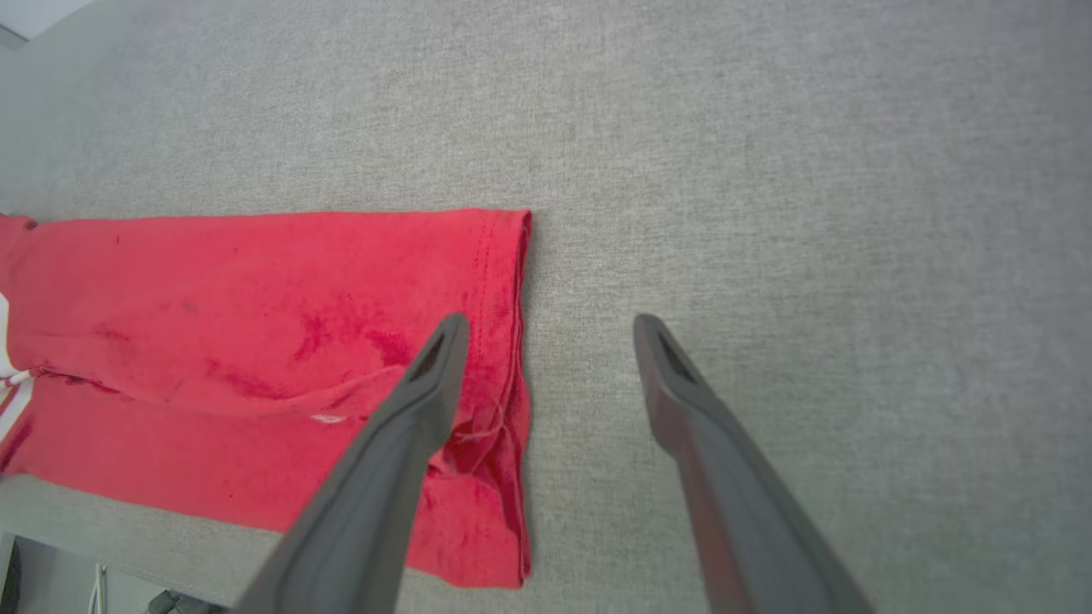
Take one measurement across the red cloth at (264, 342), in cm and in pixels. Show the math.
Actual size ~ 14.7 cm
Opposite edges: (264, 528), (265, 216)
Size in the image = sqrt((265 - 264)**2 + (528 - 216)**2) = 312 px
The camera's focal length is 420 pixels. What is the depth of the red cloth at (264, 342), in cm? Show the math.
Distance = focal length * actual size / size in the image = 420 * 14.7 / 312 = 19.8 cm
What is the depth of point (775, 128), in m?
0.155
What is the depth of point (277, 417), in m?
0.188
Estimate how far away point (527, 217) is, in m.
0.167
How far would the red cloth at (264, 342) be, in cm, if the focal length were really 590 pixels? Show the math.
Distance = focal length * actual size / size in the image = 590 * 14.7 / 312 = 27.8 cm
